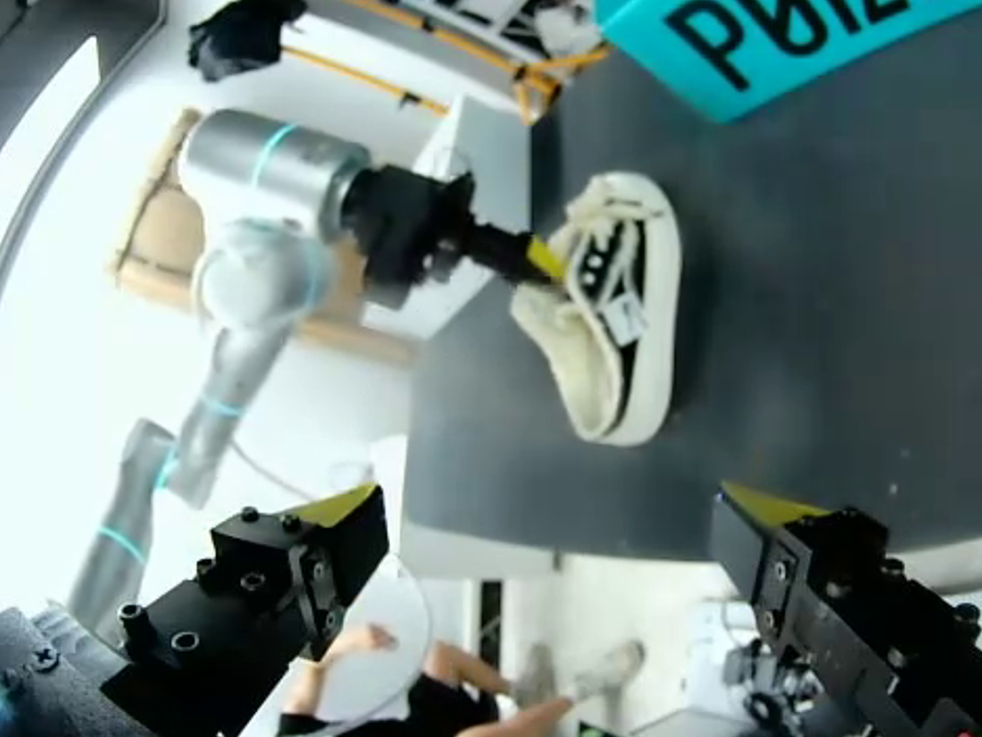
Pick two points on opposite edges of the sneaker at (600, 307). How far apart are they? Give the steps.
True size ≈ 13.6 cm
Edge pixels: (514, 301), (675, 313)
Size in the image = √((675 − 514)² + (313 − 301)²) = 161 px
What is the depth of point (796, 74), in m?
0.282
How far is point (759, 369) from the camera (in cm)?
28.7
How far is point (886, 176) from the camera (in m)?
0.225
